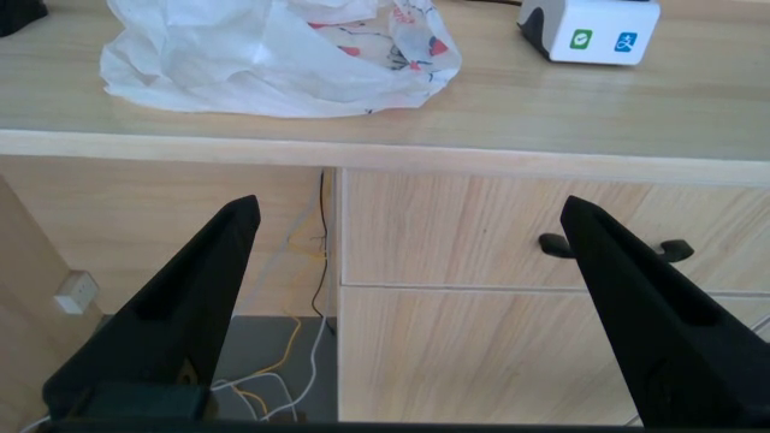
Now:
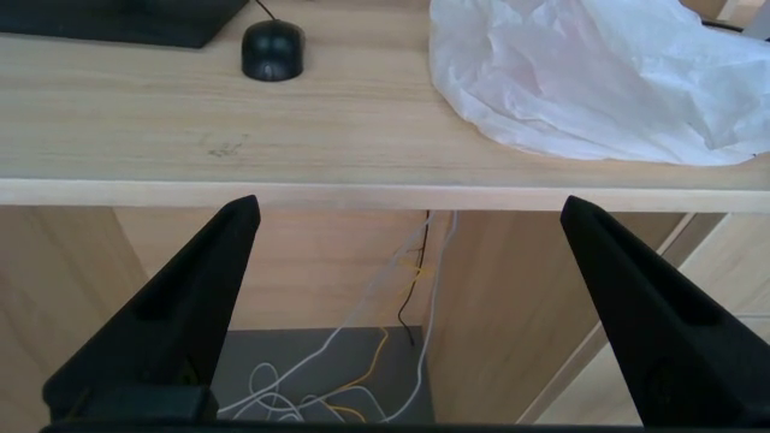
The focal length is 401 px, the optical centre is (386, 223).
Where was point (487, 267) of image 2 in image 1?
hidden
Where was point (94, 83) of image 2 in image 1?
out of view
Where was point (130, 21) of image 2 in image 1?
out of view
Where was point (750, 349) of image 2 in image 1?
on the gripper
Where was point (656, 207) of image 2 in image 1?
[207, 155]
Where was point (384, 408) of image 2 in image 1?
[291, 395]
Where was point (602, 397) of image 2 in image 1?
[380, 377]
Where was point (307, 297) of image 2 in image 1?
hidden
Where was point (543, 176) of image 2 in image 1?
[103, 123]
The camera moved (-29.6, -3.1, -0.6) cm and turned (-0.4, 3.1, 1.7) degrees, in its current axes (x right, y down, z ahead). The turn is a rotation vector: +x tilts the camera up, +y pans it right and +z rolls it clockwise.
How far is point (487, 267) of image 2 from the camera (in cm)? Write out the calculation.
Same point in image 1: hidden, so can't triangulate
Depth ≈ 71.5 cm
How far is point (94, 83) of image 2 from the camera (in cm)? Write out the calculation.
Same point in image 1: out of view, so can't triangulate
Depth ≈ 30.8 cm
